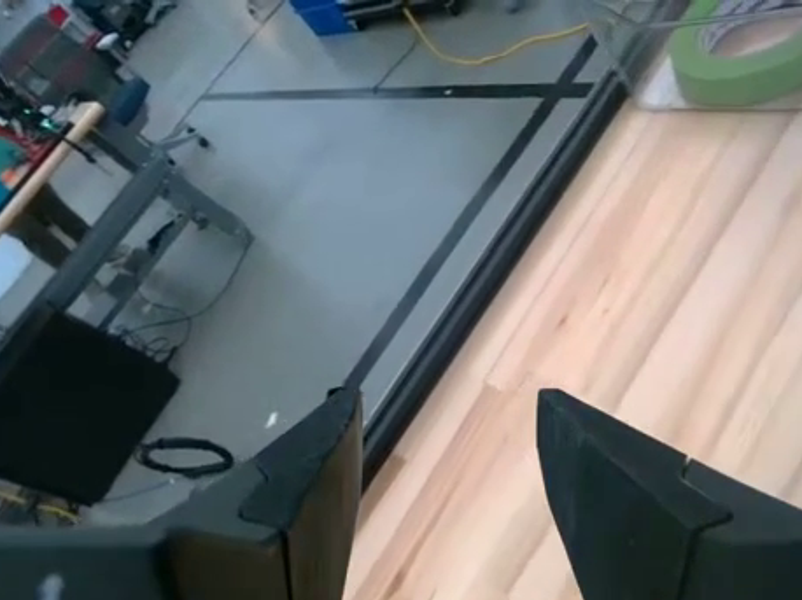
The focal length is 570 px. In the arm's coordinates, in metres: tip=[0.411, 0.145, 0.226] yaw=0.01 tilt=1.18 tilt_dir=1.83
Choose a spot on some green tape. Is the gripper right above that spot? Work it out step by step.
Green tape: pixel (745, 79)
Spot straight below the gripper: below the image
Offset right in the image ≈ 0.152 m
Offset up in the image ≈ 0.321 m
Image right, in the arm's axes = (cos(yaw), sin(yaw)) = (cos(0.01), sin(0.01)) = (1.000, 0.010)
Image up, in the arm's axes = (-sin(yaw), cos(yaw)) = (-0.010, 1.000)
Move = offset right · image right + offset up · image up = 0.152 · (1.000, 0.010) + 0.321 · (-0.010, 1.000) = (0.149, 0.323) m
Goal = tip + move = (0.411, 0.145) + (0.149, 0.323) = (0.560, 0.468) m
Distance to move = √(0.149² + 0.323²) = 0.356 m
Lined up (within 0.02 m)? 0.356 ≥ 0.02, so no
